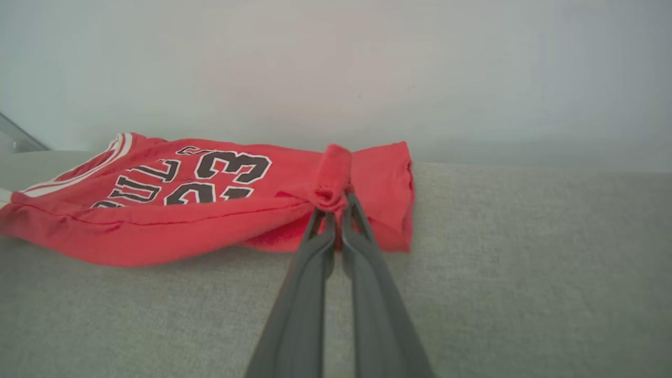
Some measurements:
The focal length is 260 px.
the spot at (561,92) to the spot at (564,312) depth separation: 0.165 m
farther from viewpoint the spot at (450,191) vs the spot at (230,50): The spot at (230,50)
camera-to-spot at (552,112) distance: 0.329 m
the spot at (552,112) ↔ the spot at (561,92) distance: 0.030 m
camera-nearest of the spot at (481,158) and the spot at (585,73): The spot at (585,73)
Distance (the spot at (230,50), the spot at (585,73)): 0.449 m
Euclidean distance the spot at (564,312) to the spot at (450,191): 0.106 m
